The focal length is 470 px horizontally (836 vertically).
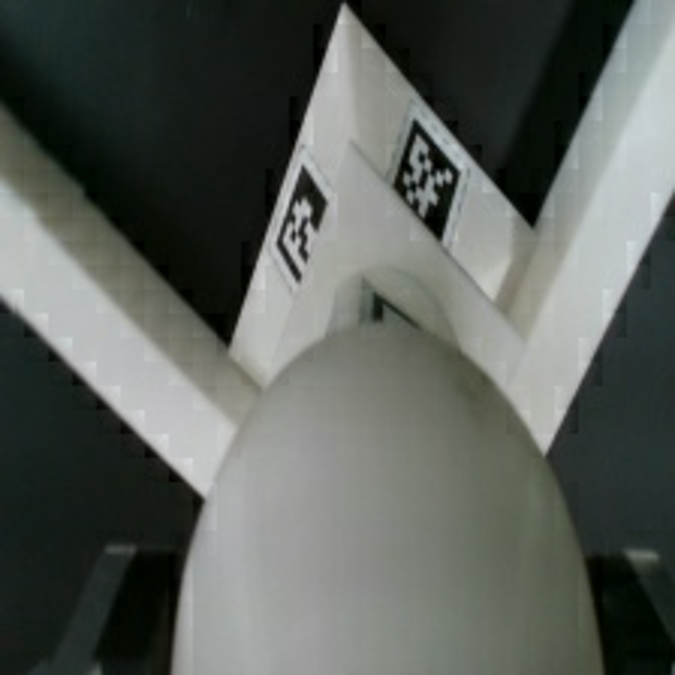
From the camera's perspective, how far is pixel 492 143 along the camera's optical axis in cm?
17.9

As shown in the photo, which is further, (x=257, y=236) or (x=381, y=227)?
(x=257, y=236)

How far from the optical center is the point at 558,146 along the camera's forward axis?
17.8 cm

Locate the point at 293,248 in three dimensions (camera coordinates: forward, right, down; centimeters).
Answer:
(17.4, -1.8, -1.7)

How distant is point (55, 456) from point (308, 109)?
0.14 metres

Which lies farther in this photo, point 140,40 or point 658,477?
point 658,477

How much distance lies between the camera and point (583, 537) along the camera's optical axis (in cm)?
20.8

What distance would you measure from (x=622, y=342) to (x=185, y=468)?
172 millimetres

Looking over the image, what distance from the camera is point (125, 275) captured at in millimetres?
174

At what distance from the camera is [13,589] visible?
0.734ft

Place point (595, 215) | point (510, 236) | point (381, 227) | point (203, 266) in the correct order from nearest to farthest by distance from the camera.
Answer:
point (381, 227)
point (595, 215)
point (510, 236)
point (203, 266)

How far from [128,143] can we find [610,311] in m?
0.18

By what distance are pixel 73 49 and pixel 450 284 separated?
0.493ft

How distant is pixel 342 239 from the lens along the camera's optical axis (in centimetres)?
12.4

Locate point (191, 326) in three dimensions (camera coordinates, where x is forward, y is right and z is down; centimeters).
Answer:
(18.3, -5.8, -0.1)

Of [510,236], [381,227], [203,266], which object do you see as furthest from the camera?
[203,266]

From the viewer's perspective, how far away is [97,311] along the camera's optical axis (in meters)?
0.17

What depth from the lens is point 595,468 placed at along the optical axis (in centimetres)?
20.2

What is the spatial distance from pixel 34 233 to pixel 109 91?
4.2 cm

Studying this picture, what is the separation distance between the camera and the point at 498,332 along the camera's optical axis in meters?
0.13

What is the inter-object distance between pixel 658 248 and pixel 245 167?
161mm

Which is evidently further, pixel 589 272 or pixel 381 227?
pixel 589 272

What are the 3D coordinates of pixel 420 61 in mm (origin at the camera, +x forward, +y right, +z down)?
(175, 29, -56)
